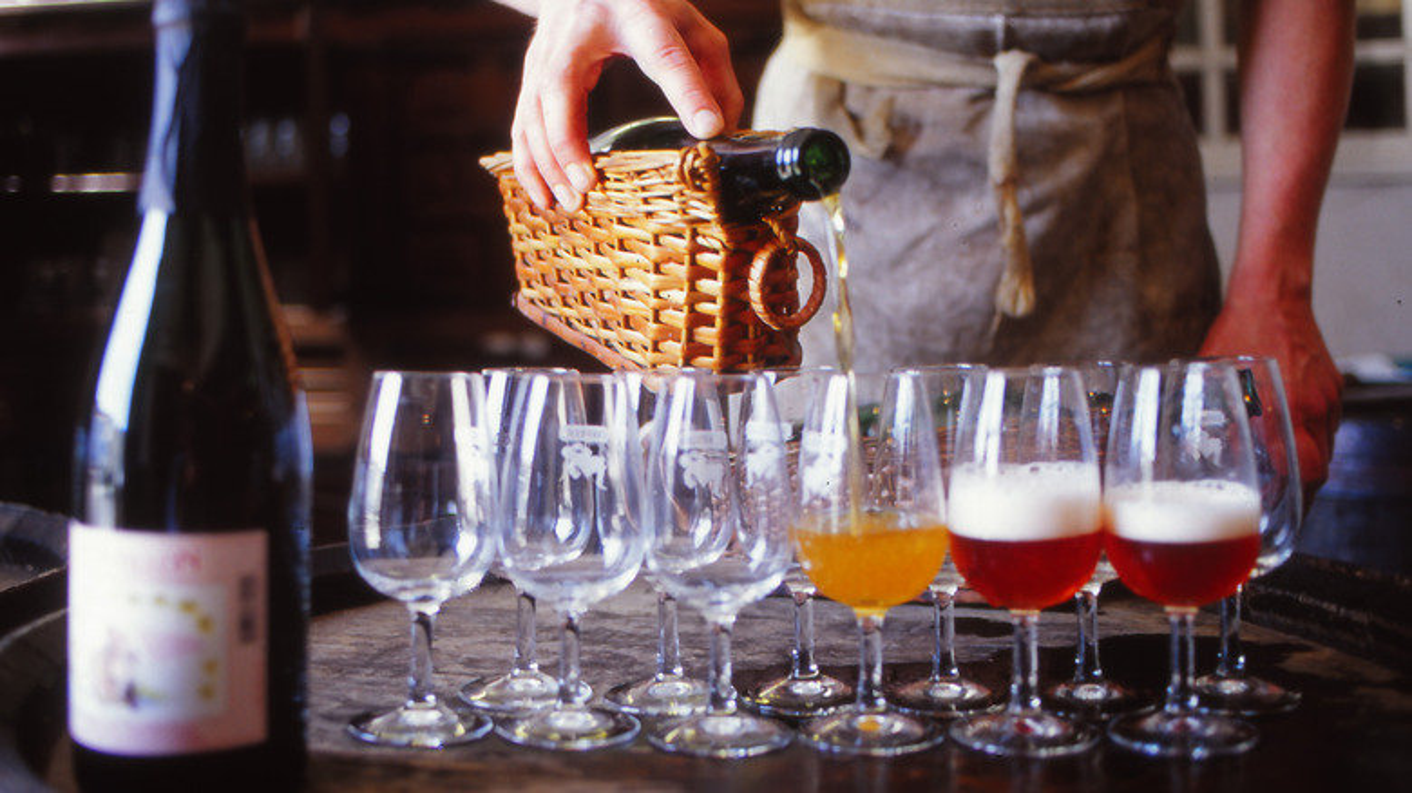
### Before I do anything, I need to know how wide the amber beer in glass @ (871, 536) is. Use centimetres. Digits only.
6.3

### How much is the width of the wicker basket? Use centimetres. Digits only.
10.9

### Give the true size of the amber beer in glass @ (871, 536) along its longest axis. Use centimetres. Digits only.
15.9

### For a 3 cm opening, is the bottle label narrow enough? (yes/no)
no

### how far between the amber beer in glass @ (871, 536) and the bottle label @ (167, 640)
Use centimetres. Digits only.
29.3

